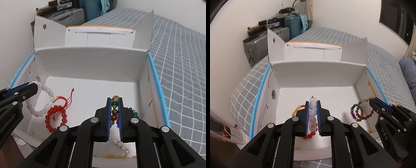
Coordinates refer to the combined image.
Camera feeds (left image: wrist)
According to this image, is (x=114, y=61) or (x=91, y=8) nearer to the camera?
(x=114, y=61)

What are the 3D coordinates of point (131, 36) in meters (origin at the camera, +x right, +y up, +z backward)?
(0.130, 0.216, -0.402)

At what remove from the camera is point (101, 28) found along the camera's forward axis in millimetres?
405

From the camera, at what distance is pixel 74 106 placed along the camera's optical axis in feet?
0.86

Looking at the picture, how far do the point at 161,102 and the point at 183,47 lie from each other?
60.9 cm

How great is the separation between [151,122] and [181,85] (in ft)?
0.76

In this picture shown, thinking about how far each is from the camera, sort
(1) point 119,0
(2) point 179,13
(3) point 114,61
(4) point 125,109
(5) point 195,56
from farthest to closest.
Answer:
(1) point 119,0
(2) point 179,13
(5) point 195,56
(3) point 114,61
(4) point 125,109

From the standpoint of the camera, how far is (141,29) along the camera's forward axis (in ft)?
0.97

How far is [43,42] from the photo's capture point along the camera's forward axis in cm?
27.5

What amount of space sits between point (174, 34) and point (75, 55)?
2.593 ft

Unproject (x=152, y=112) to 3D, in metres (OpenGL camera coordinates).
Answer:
(0.091, -0.056, -0.167)

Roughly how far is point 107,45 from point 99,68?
203 mm

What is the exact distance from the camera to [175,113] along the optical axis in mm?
216

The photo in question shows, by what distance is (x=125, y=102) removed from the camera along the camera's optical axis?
0.851ft

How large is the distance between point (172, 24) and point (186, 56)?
511mm

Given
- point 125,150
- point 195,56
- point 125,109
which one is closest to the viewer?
point 125,109

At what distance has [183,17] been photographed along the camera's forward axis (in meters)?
0.58

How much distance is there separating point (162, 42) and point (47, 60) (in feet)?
2.02

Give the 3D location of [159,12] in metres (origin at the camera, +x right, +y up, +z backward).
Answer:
(0.583, 0.754, -0.717)

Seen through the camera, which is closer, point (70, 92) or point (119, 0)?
point (70, 92)

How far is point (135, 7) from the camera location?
0.83 metres

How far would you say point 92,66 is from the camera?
0.27 m

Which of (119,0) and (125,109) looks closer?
(125,109)
